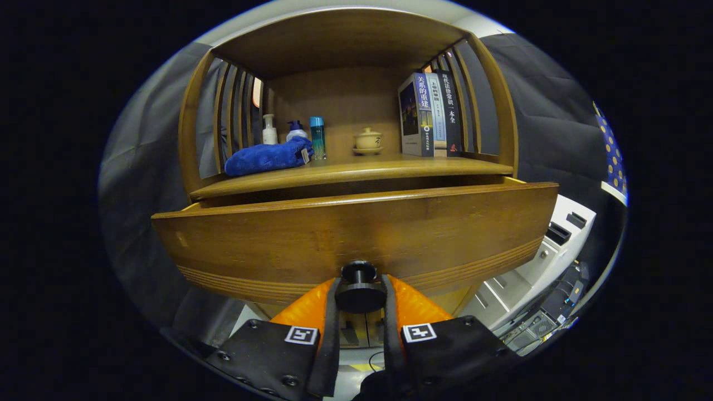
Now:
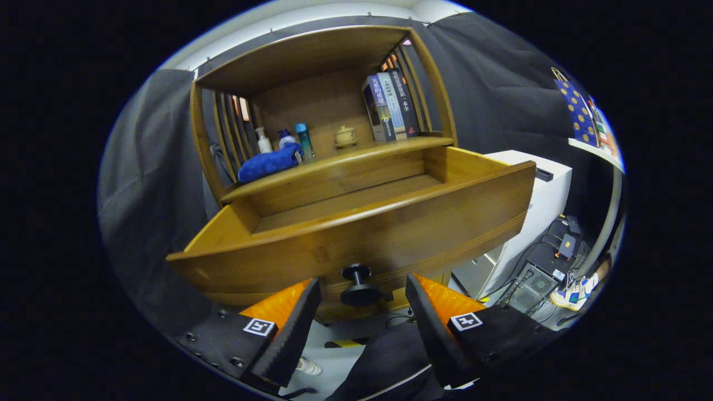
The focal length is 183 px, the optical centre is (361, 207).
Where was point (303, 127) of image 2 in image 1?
[319, 121]
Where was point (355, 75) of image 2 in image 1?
[392, 74]
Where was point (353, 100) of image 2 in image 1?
[385, 102]
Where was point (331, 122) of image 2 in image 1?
[354, 122]
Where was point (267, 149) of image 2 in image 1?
[271, 140]
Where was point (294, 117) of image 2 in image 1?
[312, 110]
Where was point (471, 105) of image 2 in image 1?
hidden
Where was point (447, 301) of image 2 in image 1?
on the gripper
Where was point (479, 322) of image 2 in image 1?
on the gripper
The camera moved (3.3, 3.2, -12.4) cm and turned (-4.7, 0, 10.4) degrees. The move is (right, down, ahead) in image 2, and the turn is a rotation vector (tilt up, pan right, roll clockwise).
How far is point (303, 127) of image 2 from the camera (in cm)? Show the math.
Same point in image 1: (319, 121)
Lens distortion: too large to triangulate
Depth by eye ≈ 55.3 cm
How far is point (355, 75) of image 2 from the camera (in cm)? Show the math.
Same point in image 1: (392, 74)
Lens distortion: too large to triangulate
Depth by eye ≈ 52.9 cm
